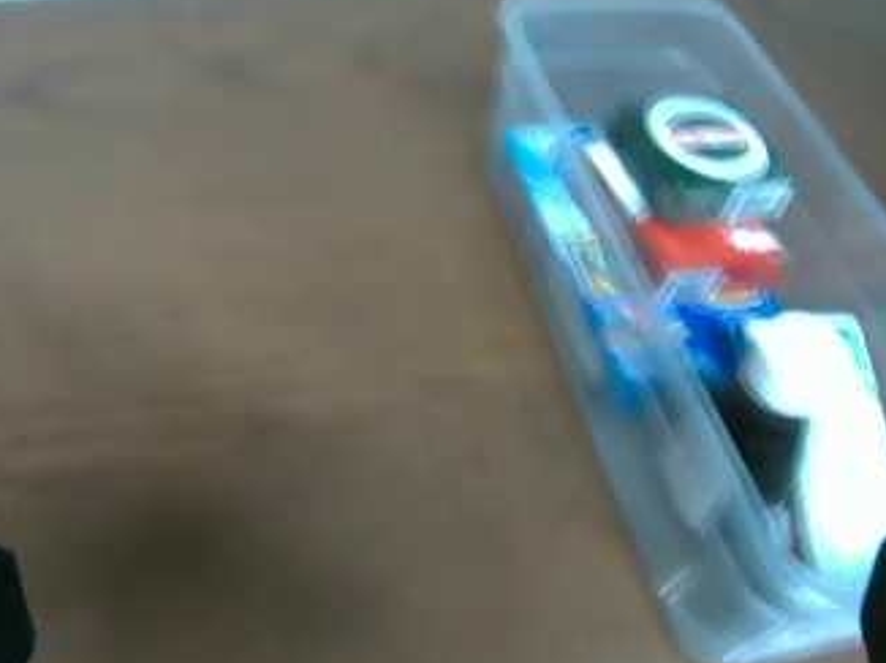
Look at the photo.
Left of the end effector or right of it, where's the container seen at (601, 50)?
Confirmed: right.
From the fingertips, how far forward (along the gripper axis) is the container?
Looks like 411 millimetres.
